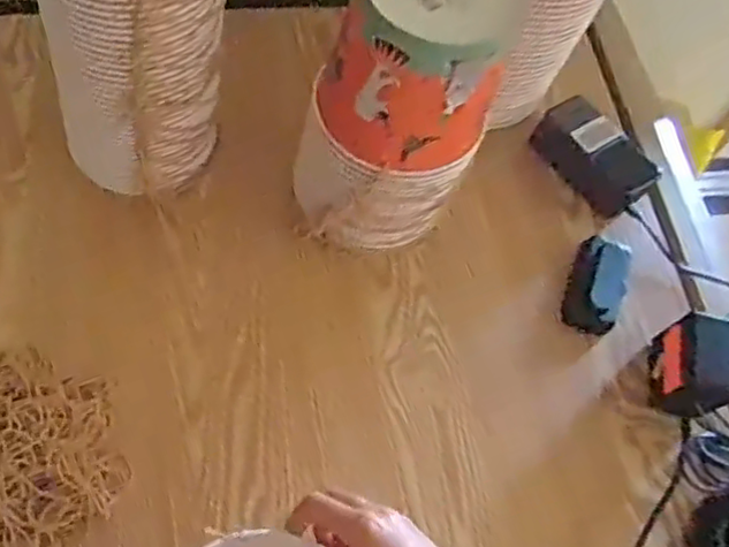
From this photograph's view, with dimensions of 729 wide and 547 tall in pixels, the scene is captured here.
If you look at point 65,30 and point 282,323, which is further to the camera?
point 282,323

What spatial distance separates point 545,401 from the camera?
0.749 metres

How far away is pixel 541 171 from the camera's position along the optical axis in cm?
86.4

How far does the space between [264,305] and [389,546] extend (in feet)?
1.068

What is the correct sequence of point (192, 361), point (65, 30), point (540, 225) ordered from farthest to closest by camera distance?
point (540, 225) → point (192, 361) → point (65, 30)

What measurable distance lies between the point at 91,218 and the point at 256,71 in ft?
1.034

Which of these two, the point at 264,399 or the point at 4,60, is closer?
the point at 264,399

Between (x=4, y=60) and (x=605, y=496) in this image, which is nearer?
(x=605, y=496)

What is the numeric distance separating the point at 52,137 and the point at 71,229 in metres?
0.121

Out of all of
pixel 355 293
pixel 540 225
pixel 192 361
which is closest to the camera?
pixel 192 361

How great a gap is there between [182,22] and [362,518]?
40.9cm

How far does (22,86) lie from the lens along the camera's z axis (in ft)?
2.562

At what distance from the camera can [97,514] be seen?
1.856 feet

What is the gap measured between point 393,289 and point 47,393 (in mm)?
362

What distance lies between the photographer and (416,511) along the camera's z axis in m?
0.663

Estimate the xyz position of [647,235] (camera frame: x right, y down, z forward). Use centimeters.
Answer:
(28.7, -3.6, 85.4)

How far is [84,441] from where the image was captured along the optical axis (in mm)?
577

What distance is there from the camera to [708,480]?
2.364ft

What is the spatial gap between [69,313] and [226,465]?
215mm

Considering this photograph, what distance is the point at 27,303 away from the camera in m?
0.656

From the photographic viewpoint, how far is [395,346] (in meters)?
0.731

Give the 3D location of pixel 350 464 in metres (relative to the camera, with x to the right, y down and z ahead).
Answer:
(-0.015, 0.179, 0.667)

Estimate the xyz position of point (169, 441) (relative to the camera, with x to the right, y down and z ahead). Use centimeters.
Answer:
(-17.9, 15.5, 62.8)
